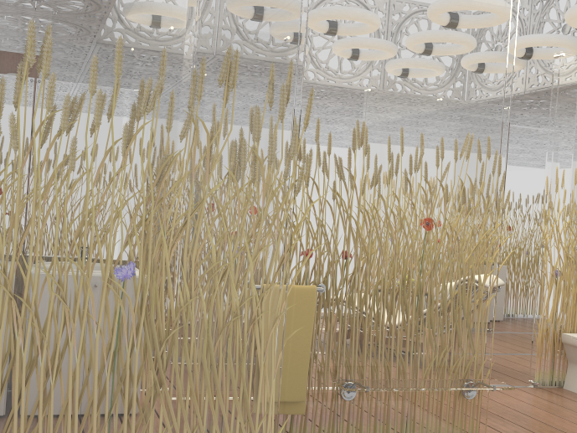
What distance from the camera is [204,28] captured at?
2300 millimetres

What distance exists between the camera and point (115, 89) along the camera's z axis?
2213 millimetres

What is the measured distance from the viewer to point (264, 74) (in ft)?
7.77

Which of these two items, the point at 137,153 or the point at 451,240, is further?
the point at 451,240

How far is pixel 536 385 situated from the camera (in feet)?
19.0

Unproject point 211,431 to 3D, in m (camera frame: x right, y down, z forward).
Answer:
(-0.24, 0.68, 2.35)

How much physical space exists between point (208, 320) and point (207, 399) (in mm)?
252

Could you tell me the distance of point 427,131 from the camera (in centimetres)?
399

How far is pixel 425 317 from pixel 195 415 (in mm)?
1983

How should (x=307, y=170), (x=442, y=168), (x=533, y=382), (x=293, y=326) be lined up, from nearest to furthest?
(x=307, y=170) → (x=293, y=326) → (x=442, y=168) → (x=533, y=382)

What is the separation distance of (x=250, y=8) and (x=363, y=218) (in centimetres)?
175

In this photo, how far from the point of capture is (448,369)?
13.4 feet

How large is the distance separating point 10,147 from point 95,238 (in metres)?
0.36

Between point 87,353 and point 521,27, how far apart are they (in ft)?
26.0

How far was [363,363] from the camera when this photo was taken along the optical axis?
3.91 metres

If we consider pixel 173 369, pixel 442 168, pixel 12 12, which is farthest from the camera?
pixel 442 168

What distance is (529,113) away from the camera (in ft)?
33.4

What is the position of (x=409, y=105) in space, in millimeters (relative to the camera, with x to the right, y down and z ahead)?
(643, -590, 3952)

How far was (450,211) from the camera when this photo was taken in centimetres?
405

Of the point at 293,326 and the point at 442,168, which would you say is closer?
the point at 293,326

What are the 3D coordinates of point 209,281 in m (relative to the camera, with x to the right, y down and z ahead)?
(-0.25, 0.21, 2.33)

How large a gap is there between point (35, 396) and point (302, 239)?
1.85m
